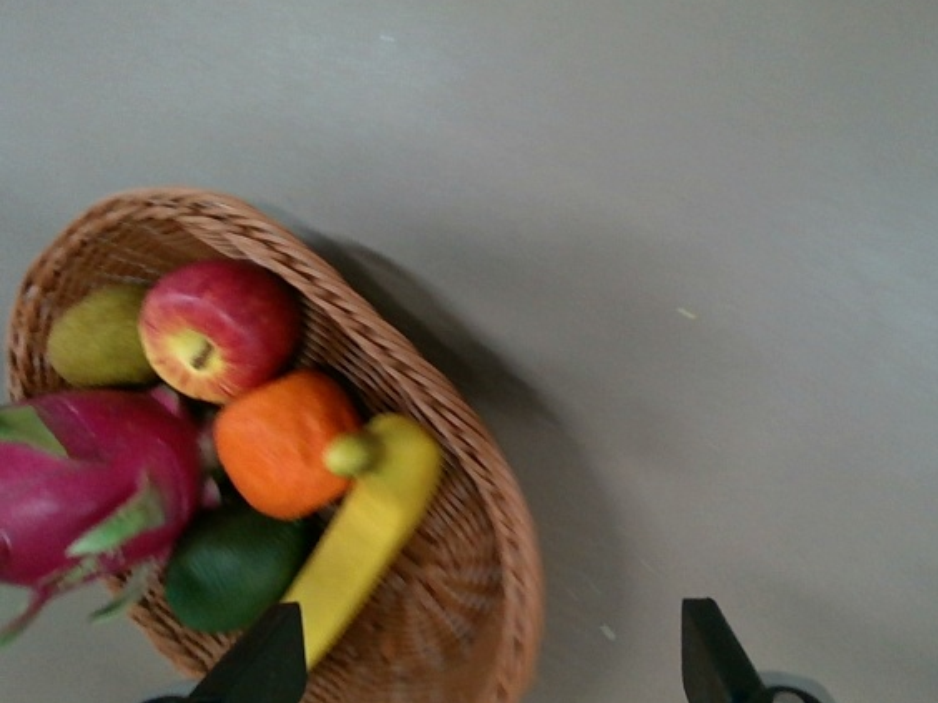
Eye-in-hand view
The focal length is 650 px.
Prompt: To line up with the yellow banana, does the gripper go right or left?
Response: Left

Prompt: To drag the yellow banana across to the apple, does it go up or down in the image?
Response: Up

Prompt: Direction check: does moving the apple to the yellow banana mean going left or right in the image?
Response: Right

